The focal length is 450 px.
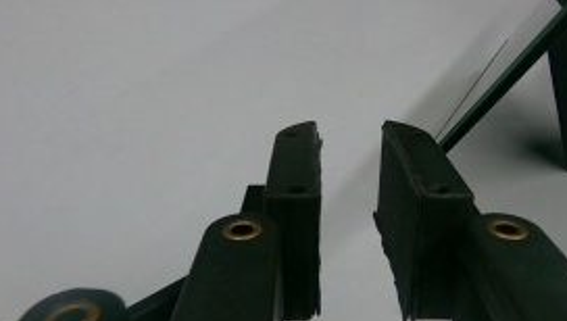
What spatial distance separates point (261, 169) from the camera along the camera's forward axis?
0.233 m

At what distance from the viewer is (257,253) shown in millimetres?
72

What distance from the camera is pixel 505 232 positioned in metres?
0.074

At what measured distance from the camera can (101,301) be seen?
66 millimetres

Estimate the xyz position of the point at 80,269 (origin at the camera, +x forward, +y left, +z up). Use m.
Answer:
(0.186, 0.081, -0.044)

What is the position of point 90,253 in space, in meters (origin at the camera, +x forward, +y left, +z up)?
(0.191, 0.079, -0.038)

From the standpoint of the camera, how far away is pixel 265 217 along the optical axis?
8.0 cm

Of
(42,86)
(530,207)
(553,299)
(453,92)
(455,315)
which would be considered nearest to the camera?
(553,299)

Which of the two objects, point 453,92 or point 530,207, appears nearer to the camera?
point 530,207

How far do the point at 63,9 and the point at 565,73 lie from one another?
0.319 metres

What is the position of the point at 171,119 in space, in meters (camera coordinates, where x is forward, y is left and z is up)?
(0.255, 0.060, 0.022)

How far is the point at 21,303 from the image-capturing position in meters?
0.174

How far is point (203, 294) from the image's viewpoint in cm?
6.4

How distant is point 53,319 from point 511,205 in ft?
0.738

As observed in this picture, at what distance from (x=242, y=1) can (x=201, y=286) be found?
0.330m

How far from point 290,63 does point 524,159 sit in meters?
0.158

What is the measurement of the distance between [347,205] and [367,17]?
0.656ft

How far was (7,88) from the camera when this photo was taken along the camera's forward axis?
26.2 centimetres

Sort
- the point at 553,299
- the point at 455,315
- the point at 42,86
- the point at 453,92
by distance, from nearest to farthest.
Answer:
1. the point at 553,299
2. the point at 455,315
3. the point at 42,86
4. the point at 453,92

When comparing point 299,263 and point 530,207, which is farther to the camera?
point 530,207

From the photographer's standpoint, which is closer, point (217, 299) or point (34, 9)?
point (217, 299)

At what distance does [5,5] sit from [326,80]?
0.223m

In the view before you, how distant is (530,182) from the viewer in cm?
24.2
